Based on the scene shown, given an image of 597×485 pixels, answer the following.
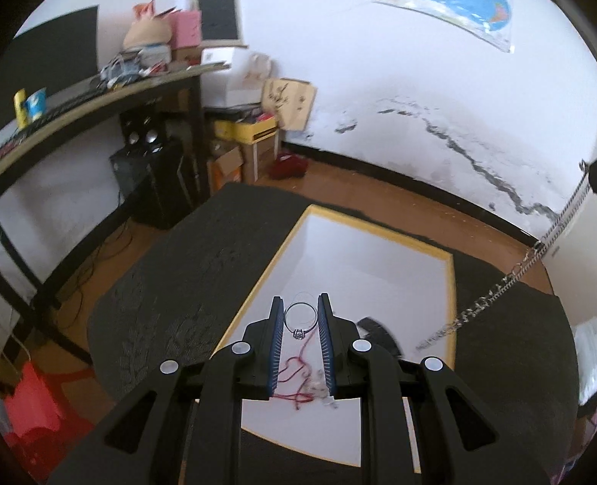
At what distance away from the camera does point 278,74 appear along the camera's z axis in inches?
51.87

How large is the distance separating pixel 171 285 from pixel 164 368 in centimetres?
34.3

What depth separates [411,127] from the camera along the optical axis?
1249 mm

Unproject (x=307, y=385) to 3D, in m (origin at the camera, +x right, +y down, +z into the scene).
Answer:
(0.012, 0.189, 0.268)

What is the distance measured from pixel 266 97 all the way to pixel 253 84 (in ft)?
0.695

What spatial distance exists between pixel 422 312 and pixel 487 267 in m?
0.293

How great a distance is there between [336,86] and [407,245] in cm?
137.4

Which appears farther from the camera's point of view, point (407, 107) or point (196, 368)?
point (407, 107)

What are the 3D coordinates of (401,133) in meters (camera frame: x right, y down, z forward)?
(0.669, -0.708, 1.304)

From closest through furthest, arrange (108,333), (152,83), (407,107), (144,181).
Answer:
(108,333)
(152,83)
(144,181)
(407,107)

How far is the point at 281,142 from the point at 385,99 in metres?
0.841

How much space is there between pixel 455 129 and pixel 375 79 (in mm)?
599

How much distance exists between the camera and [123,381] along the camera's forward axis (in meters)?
0.223

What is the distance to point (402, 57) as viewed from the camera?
38.16 inches

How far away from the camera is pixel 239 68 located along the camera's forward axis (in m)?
0.926

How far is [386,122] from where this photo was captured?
51.13 inches

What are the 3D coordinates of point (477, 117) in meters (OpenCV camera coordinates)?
(1.123, -0.786, 0.985)

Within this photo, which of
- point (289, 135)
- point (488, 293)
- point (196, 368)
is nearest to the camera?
point (196, 368)

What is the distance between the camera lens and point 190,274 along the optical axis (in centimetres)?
37.6

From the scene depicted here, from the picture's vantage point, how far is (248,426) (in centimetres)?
22.1

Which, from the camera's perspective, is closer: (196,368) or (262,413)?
(196,368)

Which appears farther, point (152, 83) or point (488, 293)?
point (152, 83)

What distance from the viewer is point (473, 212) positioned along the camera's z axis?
4.511 feet
